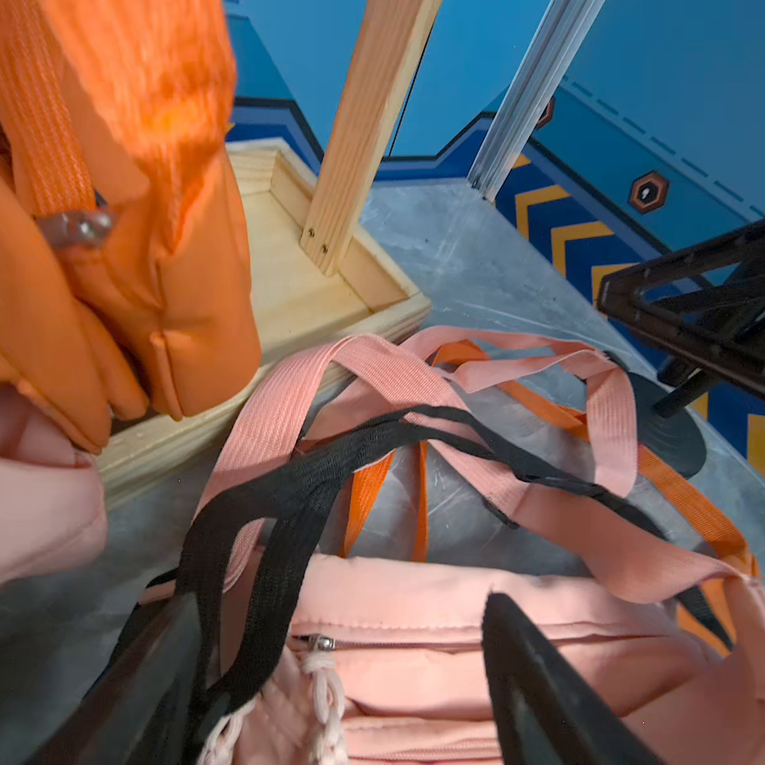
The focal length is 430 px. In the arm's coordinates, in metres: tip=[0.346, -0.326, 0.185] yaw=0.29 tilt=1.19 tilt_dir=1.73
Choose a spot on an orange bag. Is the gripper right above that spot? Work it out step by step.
Orange bag: pixel (108, 78)
Going straight down, the gripper lands at: (270, 681)
Error right in the image ≈ -0.057 m
Error up in the image ≈ 0.050 m
Image right, in the arm's axes = (cos(yaw), sin(yaw)) = (cos(0.29), sin(0.29)) = (0.958, 0.286)
Image up, in the arm's axes = (-sin(yaw), cos(yaw)) = (-0.286, 0.958)
Move = error right * image right + error up * image up = -0.057 * (0.958, 0.286) + 0.050 * (-0.286, 0.958) = (-0.069, 0.032) m
Target = tip + move = (0.346, -0.326) + (-0.069, 0.032) = (0.277, -0.294) m
Distance to move = sqrt((-0.069)^2 + 0.032^2) = 0.076 m
Lined up (within 0.02 m)? 0.076 >= 0.02, so no
